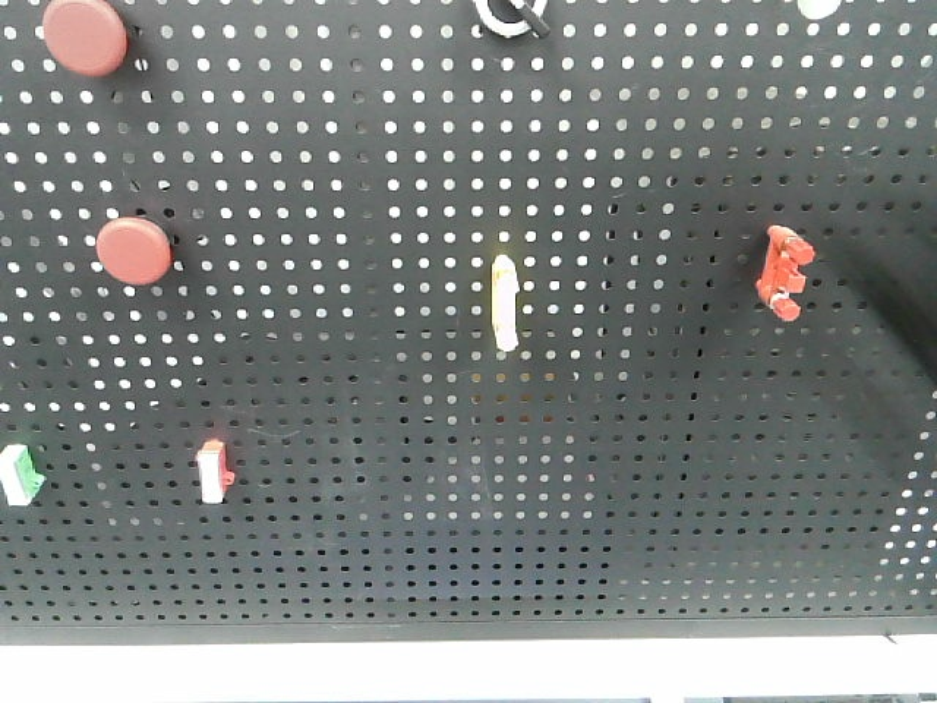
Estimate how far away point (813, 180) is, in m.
0.41
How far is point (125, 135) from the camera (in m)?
0.39
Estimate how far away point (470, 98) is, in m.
0.39
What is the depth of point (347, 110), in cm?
38.7
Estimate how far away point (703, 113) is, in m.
0.40
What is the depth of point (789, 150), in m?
0.40
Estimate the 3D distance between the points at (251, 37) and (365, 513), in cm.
31.0
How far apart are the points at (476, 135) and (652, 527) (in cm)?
30.2
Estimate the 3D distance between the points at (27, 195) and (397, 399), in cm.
24.2
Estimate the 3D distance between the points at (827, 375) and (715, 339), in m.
0.08
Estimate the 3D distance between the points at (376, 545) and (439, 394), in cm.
13.2
